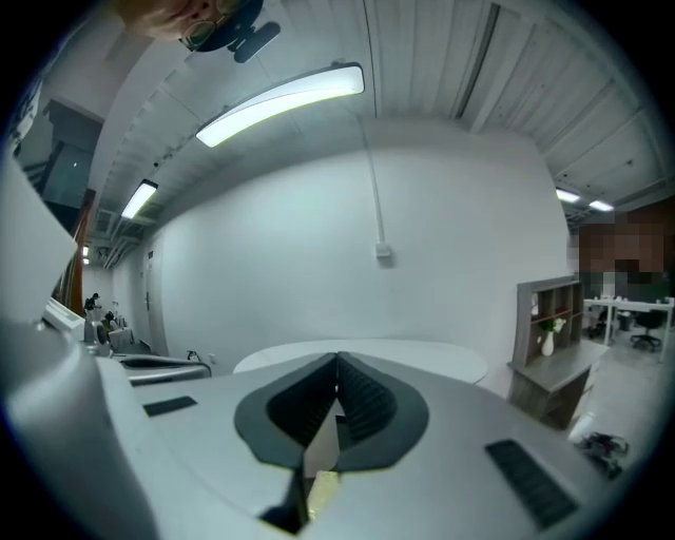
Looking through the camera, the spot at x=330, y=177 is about 1152 millimeters away.
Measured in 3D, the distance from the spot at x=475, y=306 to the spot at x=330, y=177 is 1427 millimeters.
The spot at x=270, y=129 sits 1143 millimeters from the camera.
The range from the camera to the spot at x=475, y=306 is 887 millimeters.
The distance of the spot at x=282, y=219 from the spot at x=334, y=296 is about 739 millimeters.
